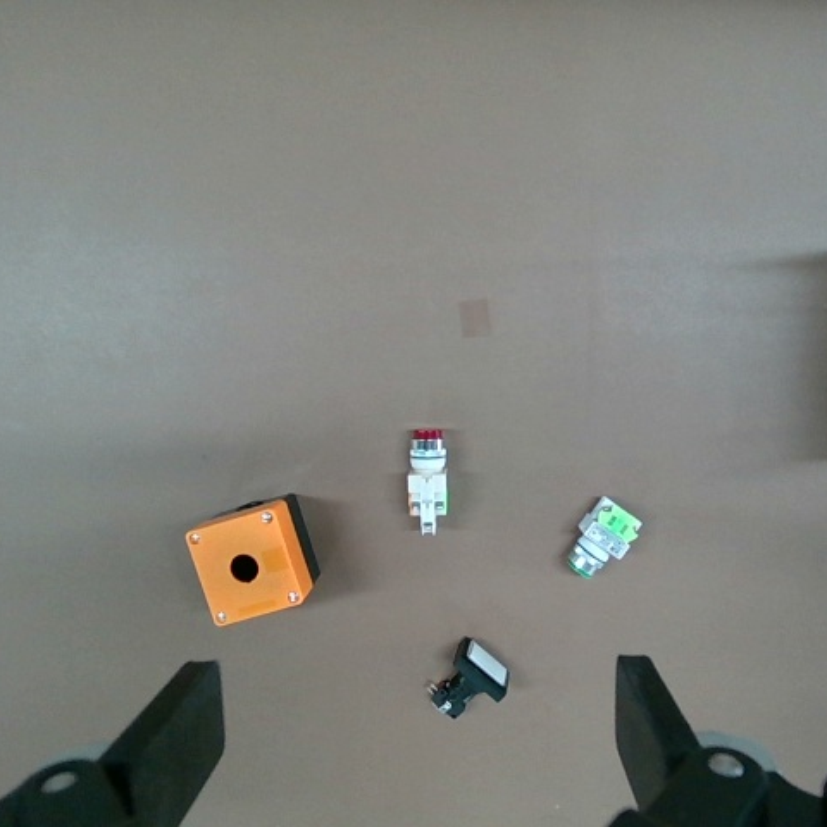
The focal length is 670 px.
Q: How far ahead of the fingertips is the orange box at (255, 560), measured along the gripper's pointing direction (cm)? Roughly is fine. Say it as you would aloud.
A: thirty-three centimetres
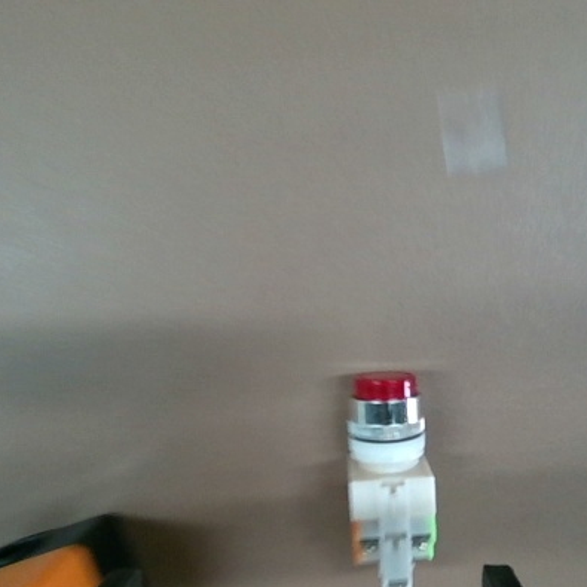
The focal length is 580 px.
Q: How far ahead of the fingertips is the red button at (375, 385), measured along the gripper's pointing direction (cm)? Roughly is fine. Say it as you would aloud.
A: five centimetres
